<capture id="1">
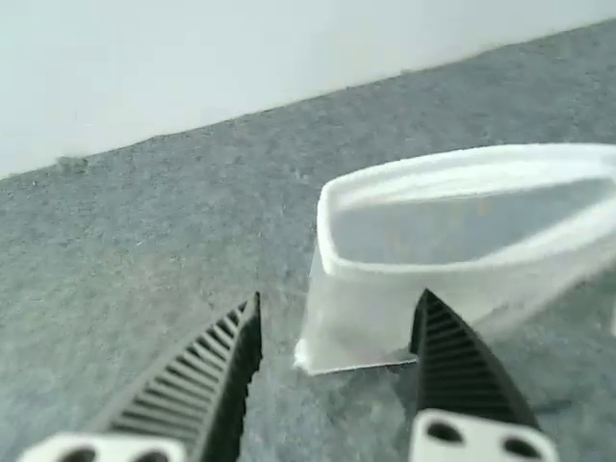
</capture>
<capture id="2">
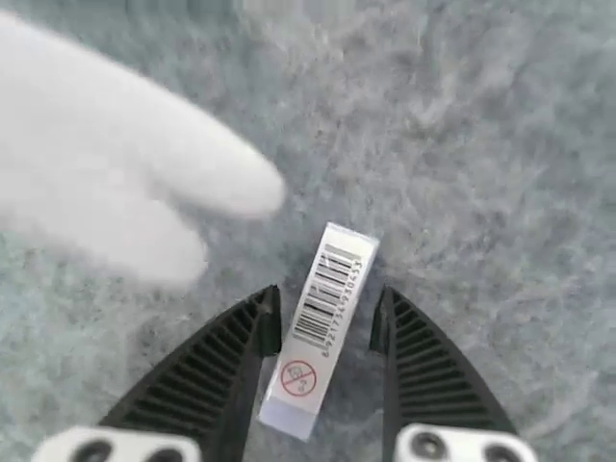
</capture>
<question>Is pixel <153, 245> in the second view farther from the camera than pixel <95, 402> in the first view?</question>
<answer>no</answer>
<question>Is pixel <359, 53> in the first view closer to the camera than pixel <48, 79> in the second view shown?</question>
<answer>no</answer>
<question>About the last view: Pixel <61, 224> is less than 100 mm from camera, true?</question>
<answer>no</answer>
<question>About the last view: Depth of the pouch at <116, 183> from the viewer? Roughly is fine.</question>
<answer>146 mm</answer>
